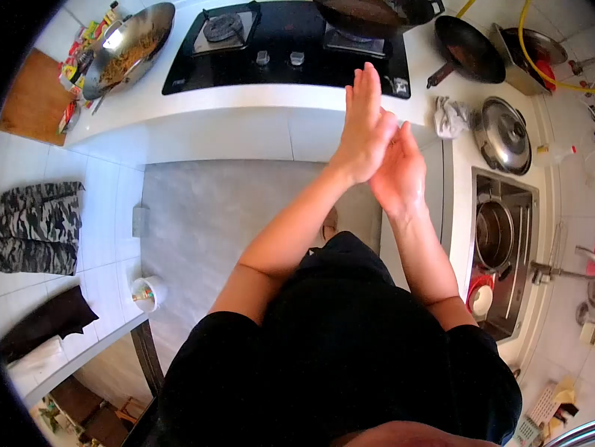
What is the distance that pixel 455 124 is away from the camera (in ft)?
1.57

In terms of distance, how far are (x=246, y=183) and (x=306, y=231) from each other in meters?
1.06

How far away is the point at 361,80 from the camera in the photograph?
245 mm

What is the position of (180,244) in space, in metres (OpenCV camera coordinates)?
(-0.771, 0.129, 1.350)

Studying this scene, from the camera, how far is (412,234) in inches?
10.82

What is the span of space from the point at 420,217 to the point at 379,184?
0.07m

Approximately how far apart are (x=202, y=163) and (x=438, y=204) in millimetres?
1314

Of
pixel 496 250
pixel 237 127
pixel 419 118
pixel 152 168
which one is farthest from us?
pixel 152 168

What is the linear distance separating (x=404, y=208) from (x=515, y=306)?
2.848 ft

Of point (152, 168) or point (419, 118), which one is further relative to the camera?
point (152, 168)

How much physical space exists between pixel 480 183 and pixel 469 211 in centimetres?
21.3

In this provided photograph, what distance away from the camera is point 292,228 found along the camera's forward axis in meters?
0.32

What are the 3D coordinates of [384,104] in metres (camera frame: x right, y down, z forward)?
(0.228, -0.333, 0.532)

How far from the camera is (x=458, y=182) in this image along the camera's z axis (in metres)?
0.53

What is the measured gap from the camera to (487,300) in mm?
664

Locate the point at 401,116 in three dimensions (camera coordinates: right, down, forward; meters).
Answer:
(0.275, -0.299, 0.530)

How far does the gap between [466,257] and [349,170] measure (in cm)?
52.8

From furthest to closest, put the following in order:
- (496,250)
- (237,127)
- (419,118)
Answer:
(237,127)
(496,250)
(419,118)

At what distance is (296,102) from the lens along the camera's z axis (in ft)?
1.74

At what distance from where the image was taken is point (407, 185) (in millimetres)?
251

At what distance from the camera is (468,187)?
52.4cm

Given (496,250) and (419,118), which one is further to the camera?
(496,250)
